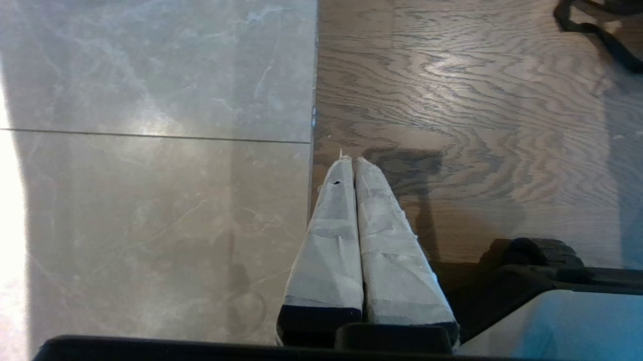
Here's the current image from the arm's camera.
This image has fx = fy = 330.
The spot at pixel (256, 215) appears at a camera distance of 556 millimeters.
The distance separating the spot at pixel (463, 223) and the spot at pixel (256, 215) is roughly 360 millimeters.
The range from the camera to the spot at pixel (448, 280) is 565 millimeters.
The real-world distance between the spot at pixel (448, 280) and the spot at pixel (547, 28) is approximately 454 millimeters.
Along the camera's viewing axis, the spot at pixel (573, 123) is 535 millimeters out.
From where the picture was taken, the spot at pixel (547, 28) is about 522 millimeters away.
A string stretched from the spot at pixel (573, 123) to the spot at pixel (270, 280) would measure 585 millimeters.
